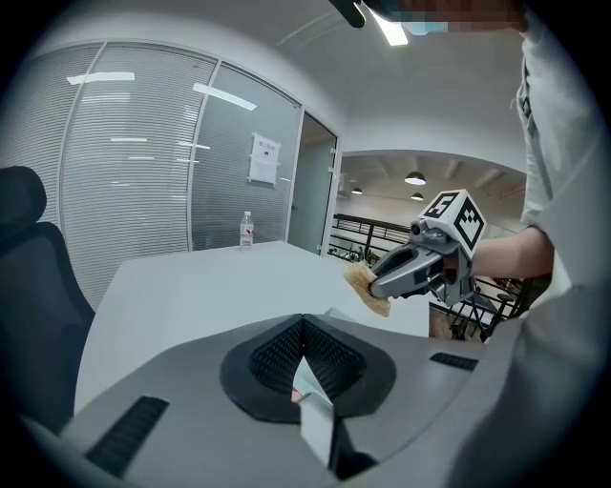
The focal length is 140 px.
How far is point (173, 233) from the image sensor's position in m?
0.857

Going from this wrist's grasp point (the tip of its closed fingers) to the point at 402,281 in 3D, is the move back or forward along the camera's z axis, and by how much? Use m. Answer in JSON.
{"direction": "forward", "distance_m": 0.045}

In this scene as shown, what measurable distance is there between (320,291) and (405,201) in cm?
338.9

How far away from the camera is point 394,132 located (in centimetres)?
141.9

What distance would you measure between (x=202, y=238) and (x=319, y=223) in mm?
1679

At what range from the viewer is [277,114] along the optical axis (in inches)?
45.15

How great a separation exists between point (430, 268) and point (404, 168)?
3132 mm

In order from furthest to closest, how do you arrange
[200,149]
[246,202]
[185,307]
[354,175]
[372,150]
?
[354,175] > [372,150] > [246,202] > [200,149] > [185,307]

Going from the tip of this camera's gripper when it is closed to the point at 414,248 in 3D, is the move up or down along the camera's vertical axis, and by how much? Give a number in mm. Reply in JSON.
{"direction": "up", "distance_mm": 48}

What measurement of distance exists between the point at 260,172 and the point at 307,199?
1069 millimetres

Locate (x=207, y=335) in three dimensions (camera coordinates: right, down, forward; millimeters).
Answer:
(-192, 186, 235)

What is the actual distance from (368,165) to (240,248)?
298.6 cm

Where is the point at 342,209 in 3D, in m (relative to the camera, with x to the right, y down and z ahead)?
(1.052, -0.915, 3.556)

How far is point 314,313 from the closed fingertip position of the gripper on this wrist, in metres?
0.275

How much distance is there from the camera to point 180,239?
912 mm

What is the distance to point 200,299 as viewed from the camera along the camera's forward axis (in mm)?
328

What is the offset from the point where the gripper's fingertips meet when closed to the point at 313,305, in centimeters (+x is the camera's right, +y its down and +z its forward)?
(2.6, 11.7, 27.2)

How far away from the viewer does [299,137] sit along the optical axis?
1.428 meters

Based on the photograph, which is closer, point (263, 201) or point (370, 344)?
point (370, 344)

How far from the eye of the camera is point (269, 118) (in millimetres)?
1112

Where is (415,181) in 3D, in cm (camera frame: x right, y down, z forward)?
(230.5, -127.5, 230.6)

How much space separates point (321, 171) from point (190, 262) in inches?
84.15

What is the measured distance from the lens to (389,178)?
276.3 centimetres

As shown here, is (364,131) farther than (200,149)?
Yes

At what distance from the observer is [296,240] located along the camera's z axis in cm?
236.4

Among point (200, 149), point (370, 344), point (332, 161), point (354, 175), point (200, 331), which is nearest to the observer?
point (370, 344)
